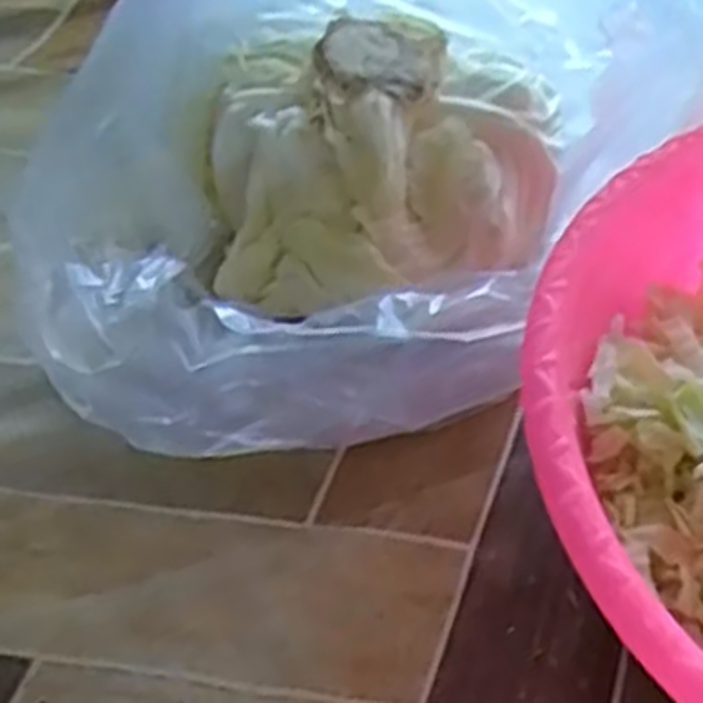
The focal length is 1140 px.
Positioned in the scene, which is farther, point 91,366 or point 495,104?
point 495,104

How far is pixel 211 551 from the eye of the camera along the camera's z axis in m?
0.360

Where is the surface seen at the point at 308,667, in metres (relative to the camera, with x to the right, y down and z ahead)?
(-0.012, 0.090, 0.333)

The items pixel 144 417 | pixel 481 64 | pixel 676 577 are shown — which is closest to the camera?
pixel 676 577

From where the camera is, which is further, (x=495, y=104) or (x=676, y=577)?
(x=495, y=104)

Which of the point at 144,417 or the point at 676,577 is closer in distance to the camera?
the point at 676,577

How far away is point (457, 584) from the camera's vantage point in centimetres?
35.1

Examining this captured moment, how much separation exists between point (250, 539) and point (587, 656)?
10.9 cm

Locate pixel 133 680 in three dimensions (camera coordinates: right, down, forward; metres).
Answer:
(-0.061, 0.092, 0.331)

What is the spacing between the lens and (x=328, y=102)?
363 mm

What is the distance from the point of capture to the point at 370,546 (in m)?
0.359

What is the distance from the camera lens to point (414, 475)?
1.237 ft

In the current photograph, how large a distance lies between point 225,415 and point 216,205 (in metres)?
0.105

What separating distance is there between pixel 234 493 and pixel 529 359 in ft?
0.390

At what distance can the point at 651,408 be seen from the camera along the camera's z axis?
0.318m

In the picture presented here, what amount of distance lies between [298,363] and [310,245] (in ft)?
0.144

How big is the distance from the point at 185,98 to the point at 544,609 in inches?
8.12

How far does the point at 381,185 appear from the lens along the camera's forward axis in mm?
350

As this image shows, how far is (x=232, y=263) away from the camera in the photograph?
380mm

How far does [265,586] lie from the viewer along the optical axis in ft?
1.147

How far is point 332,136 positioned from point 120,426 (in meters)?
0.110

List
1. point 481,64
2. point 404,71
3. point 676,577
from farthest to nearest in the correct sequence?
point 481,64, point 404,71, point 676,577

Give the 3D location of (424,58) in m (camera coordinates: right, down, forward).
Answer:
(0.024, -0.097, 0.371)
